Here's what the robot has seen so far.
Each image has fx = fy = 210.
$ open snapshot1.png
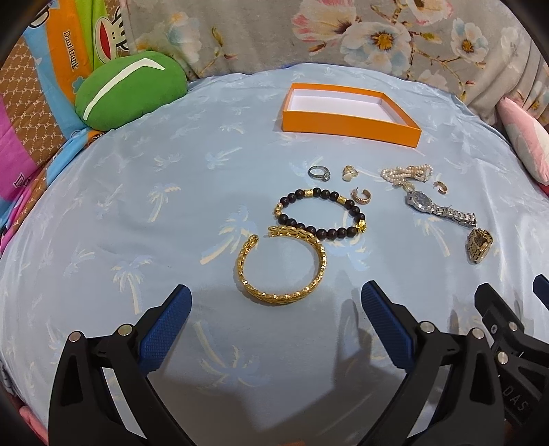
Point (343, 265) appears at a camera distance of 13.7 cm.
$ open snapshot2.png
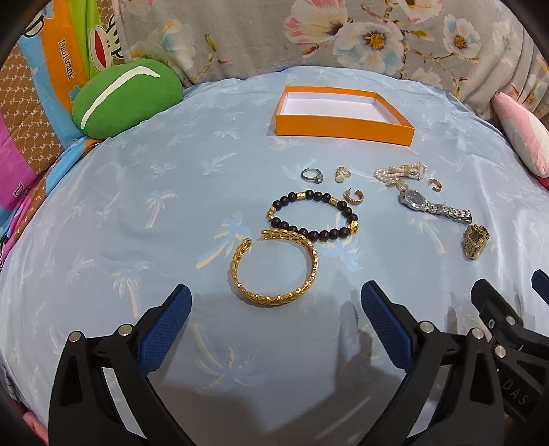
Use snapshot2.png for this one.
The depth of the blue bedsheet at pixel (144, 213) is 19.1 cm.
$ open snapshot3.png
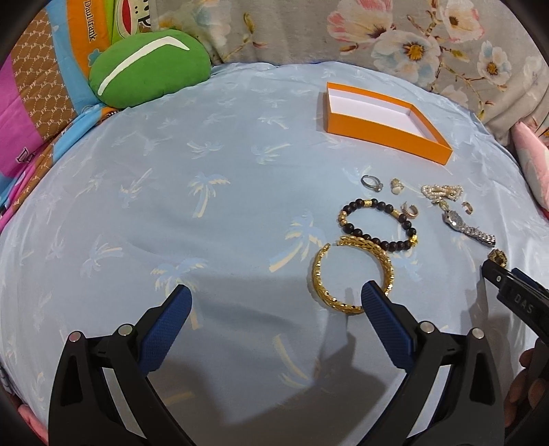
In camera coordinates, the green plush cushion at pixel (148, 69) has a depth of 35.0 cm.
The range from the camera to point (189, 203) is 17.5 cm.
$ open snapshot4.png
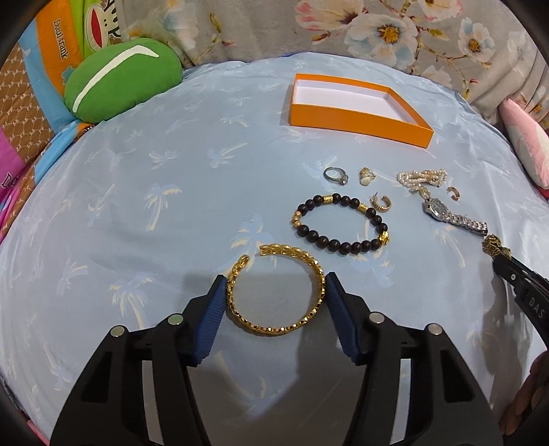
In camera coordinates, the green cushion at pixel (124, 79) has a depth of 33.3 cm.
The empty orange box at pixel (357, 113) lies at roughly 22.3 cm from the camera.
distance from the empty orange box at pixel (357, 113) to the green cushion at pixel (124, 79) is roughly 54.0 cm
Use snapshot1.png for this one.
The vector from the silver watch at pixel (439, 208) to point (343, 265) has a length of 12.8 cm.
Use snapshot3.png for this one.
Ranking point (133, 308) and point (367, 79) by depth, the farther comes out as point (367, 79).
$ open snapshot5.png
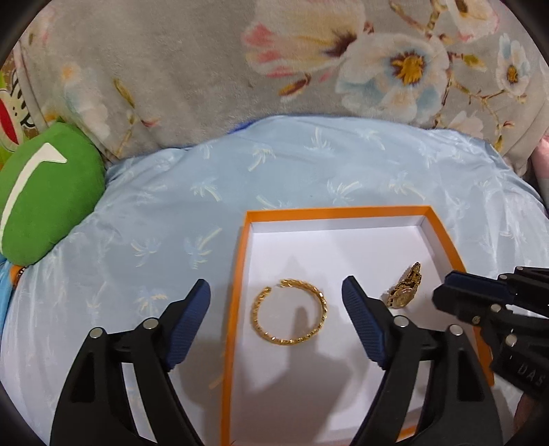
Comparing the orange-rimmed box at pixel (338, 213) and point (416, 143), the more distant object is point (416, 143).
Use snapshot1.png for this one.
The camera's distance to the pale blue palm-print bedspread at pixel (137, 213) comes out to 18.1 cm.
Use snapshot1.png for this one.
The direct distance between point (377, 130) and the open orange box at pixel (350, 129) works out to 4.0 cm.
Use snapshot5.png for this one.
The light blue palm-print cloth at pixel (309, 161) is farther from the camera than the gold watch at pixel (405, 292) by 12.4 cm.
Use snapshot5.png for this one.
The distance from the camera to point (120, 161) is 34.6 cm.
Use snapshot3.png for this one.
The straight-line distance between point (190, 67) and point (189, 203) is 48.8 cm.
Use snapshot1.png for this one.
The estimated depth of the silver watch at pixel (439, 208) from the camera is 16.4 cm.
